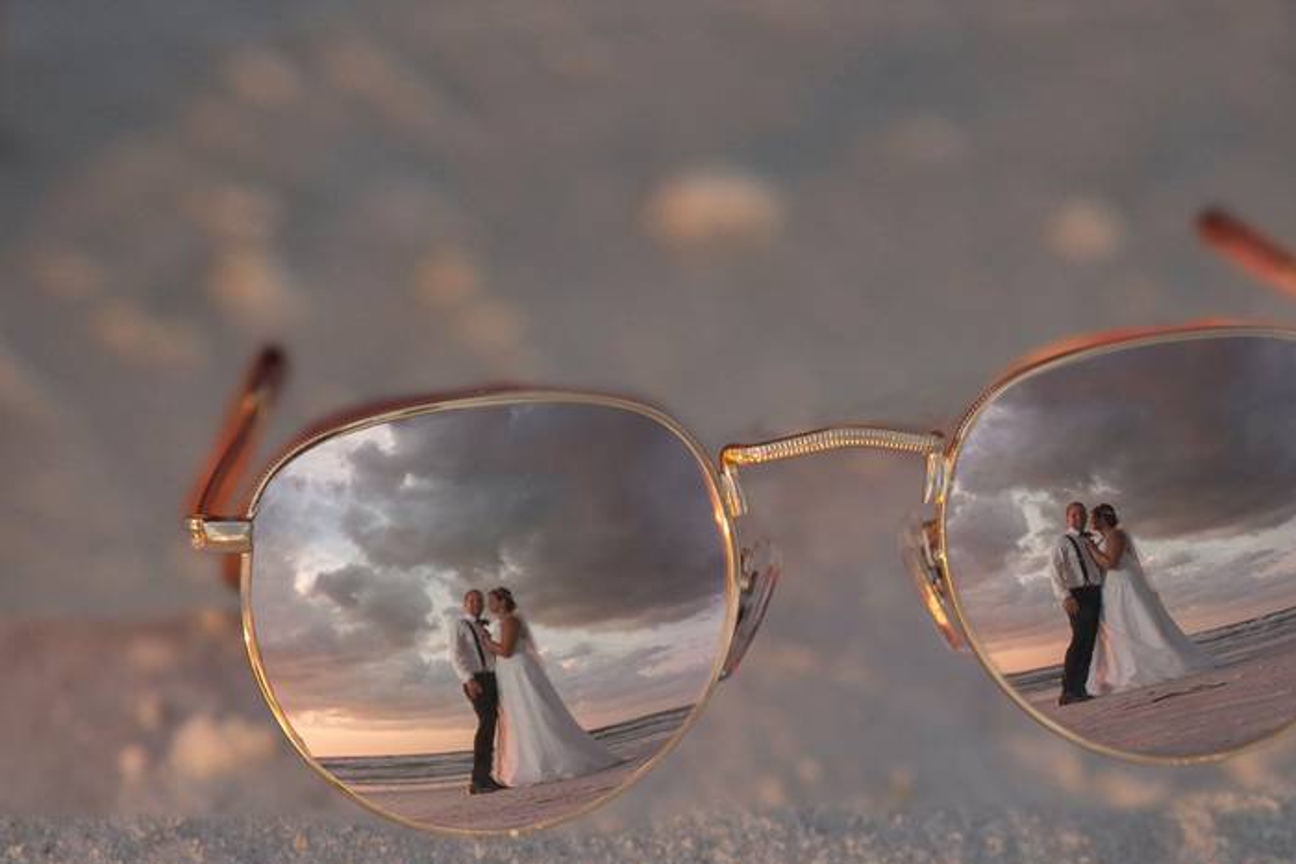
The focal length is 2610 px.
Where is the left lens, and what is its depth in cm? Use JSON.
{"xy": [510, 561], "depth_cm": 27.1}
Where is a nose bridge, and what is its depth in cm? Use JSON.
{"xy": [911, 537], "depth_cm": 29.1}
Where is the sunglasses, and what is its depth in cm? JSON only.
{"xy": [660, 580], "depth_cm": 27.6}
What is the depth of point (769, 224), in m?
0.334
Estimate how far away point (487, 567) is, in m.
0.271
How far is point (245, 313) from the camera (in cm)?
32.7
